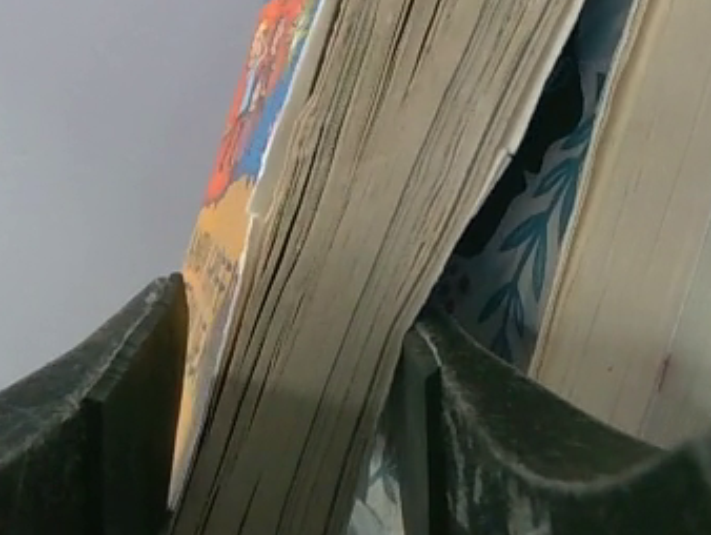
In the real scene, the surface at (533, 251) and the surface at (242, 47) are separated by 48.8 cm, point to point.
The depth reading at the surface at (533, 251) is 12.8 cm.
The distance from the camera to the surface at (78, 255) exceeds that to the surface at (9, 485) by 55.1 cm.
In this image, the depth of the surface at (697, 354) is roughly 13.4 cm.
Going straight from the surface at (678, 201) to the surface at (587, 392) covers 3.3 cm.
